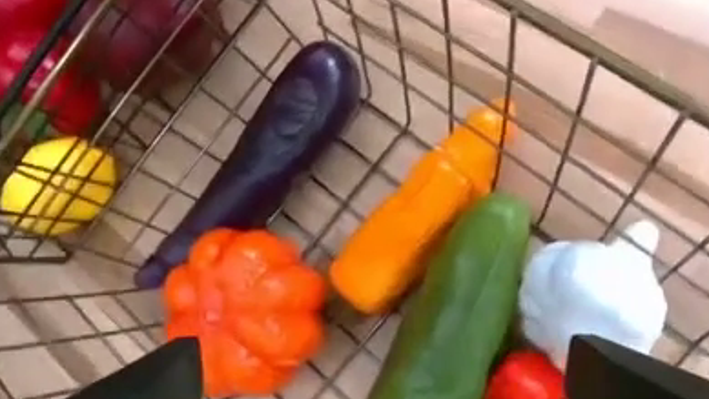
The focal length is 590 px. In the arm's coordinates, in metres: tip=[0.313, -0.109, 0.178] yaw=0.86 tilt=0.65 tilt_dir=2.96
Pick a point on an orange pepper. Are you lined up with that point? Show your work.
Orange pepper: pixel (241, 310)
Going straight down, the gripper lands at: (494, 370)
Gap right in the picture ≈ -0.104 m
Gap up in the picture ≈ 0.026 m
Picture right, in the arm's axes = (cos(yaw), sin(yaw)) = (cos(0.86), sin(0.86)) = (0.652, 0.758)
Picture up, in the arm's axes = (-sin(yaw), cos(yaw)) = (-0.758, 0.652)
Move = gap right × picture right + gap up × picture up = -0.104 × (0.652, 0.758) + 0.026 × (-0.758, 0.652) = (-0.088, -0.062) m
Goal = tip + move = (0.313, -0.109) + (-0.088, -0.062) = (0.225, -0.171) m
Length of the move = √((-0.088)² + (-0.062)²) = 0.108 m
Lined up (within 0.02 m)? 0.108 ≥ 0.02, so no
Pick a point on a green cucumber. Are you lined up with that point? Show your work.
Green cucumber: pixel (438, 368)
Going straight down, the gripper lands at: (494, 370)
Gap right in the picture ≈ -0.022 m
Gap up in the picture ≈ 0.001 m
Picture right, in the arm's axes = (cos(yaw), sin(yaw)) = (cos(0.86), sin(0.86)) = (0.652, 0.758)
Picture up, in the arm's axes = (-sin(yaw), cos(yaw)) = (-0.758, 0.652)
Move = gap right × picture right + gap up × picture up = -0.022 × (0.652, 0.758) + 0.001 × (-0.758, 0.652) = (-0.015, -0.016) m
Goal = tip + move = (0.313, -0.109) + (-0.015, -0.016) = (0.298, -0.125) m
Length of the move = √((-0.015)² + (-0.016)²) = 0.022 m
Lined up (within 0.02 m)? 0.022 ≥ 0.02, so no
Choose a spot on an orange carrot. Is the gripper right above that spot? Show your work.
Orange carrot: pixel (429, 204)
Going straight down, the gripper lands at: (494, 370)
Gap right in the picture ≈ -0.026 m
Gap up in the picture ≈ 0.076 m
Picture right, in the arm's axes = (cos(yaw), sin(yaw)) = (cos(0.86), sin(0.86)) = (0.652, 0.758)
Picture up, in the arm's axes = (-sin(yaw), cos(yaw)) = (-0.758, 0.652)
Move = gap right × picture right + gap up × picture up = -0.026 × (0.652, 0.758) + 0.076 × (-0.758, 0.652) = (-0.075, 0.030) m
Goal = tip + move = (0.313, -0.109) + (-0.075, 0.030) = (0.238, -0.079) m
Length of the move = √((-0.075)² + 0.030²) = 0.081 m
Lined up (within 0.02 m)? 0.081 ≥ 0.02, so no
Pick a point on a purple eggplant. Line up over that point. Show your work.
Purple eggplant: pixel (274, 148)
Going straight down, the gripper lands at: (494, 370)
Gap right in the picture ≈ -0.102 m
Gap up in the picture ≈ 0.111 m
Picture right, in the arm's axes = (cos(yaw), sin(yaw)) = (cos(0.86), sin(0.86)) = (0.652, 0.758)
Picture up, in the arm's axes = (-sin(yaw), cos(yaw)) = (-0.758, 0.652)
Move = gap right × picture right + gap up × picture up = -0.102 × (0.652, 0.758) + 0.111 × (-0.758, 0.652) = (-0.151, -0.005) m
Goal = tip + move = (0.313, -0.109) + (-0.151, -0.005) = (0.162, -0.114) m
Length of the move = √((-0.151)² + (-0.005)²) = 0.151 m
Lined up already (within 0.02 m)? 0.151 ≥ 0.02, so no
